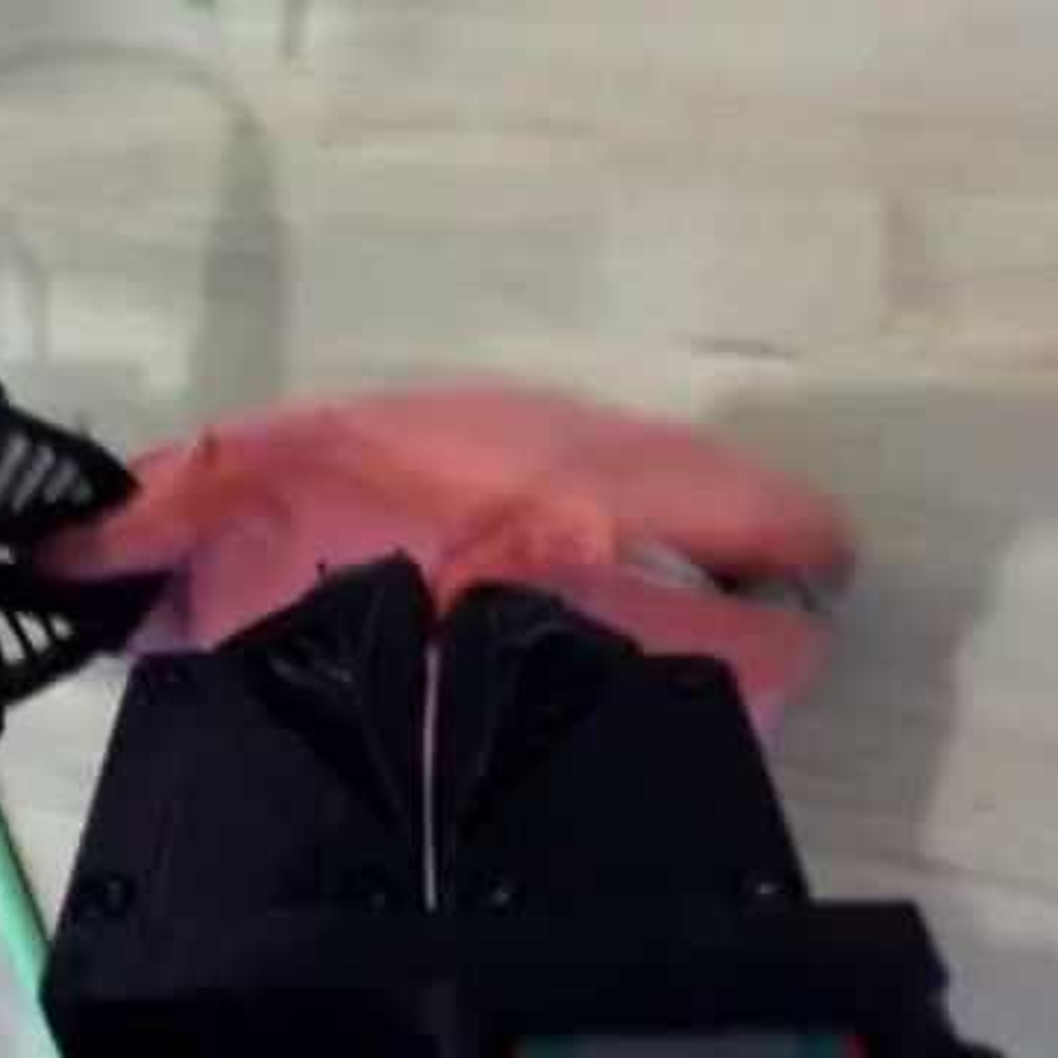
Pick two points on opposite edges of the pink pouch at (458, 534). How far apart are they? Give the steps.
Real size: about 19.2 cm
Edge pixels: (135, 497), (845, 580)
Size in the image = sqrt((845 - 135)^2 + (580 - 497)^2) = 715 px
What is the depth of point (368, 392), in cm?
34.0
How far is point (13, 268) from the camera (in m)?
0.380
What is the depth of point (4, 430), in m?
0.257
